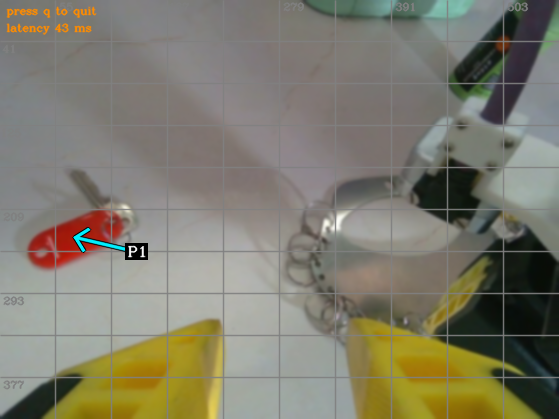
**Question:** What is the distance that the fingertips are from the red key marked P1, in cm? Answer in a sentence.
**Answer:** Measured at the fingertips, my distance to the red key marked P1 is 15.0 cm.

